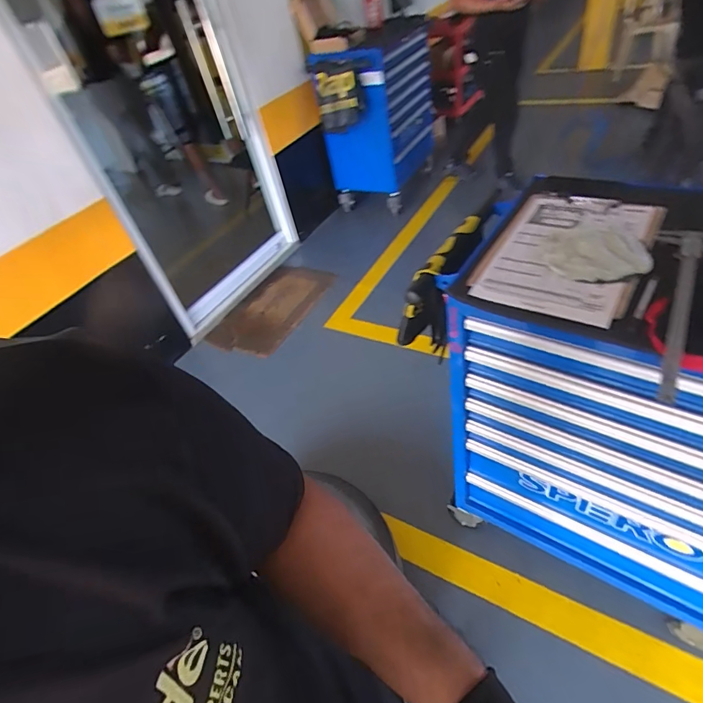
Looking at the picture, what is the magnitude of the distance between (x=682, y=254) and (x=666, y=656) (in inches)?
40.08

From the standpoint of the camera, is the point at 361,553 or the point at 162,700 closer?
the point at 162,700

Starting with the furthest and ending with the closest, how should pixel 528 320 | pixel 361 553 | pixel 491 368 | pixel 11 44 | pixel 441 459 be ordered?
1. pixel 441 459
2. pixel 11 44
3. pixel 491 368
4. pixel 528 320
5. pixel 361 553

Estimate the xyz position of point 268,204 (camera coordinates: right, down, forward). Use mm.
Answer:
(-490, -877, 2570)

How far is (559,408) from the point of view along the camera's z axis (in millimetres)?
796

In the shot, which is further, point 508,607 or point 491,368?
point 508,607

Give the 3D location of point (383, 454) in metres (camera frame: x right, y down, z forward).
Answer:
(0.155, 0.489, 2.080)

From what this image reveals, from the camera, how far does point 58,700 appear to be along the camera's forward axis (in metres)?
0.13

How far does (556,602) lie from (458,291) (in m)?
1.00

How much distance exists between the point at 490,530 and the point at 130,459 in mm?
1379

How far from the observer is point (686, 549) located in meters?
0.86

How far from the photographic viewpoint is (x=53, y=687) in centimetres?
13.4

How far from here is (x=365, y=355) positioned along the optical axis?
83.76 inches

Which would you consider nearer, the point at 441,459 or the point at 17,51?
the point at 17,51

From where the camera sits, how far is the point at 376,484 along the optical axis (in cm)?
210.2

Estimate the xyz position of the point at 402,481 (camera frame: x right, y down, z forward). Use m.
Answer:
(0.241, 0.614, 2.062)

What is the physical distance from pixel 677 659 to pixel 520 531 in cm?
45.2

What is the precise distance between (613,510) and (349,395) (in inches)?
53.99

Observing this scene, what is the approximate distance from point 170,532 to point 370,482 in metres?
2.02

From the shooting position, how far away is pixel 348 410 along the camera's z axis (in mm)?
2155

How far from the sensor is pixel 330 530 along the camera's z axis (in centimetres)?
35.5

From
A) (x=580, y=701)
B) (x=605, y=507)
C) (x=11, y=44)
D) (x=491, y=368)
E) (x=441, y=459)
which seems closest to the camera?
(x=491, y=368)

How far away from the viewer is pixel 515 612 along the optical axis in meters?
1.23
